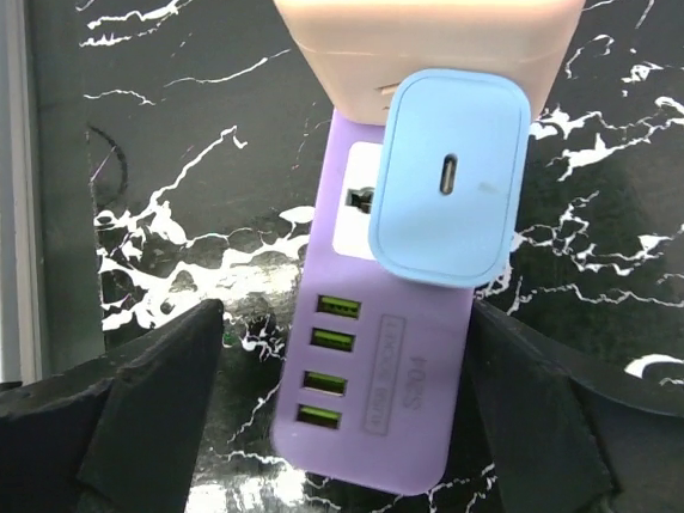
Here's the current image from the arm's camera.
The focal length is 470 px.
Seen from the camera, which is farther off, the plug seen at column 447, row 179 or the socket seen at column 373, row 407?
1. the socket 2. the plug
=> 1
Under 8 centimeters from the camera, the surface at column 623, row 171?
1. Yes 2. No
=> 2
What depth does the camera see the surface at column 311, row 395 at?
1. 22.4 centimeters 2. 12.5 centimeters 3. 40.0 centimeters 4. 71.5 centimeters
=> 2
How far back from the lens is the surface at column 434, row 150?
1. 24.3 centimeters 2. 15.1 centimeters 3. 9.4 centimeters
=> 3
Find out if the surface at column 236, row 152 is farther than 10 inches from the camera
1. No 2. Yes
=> 1
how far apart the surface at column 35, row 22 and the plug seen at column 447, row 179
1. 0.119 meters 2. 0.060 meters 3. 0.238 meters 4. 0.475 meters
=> 3
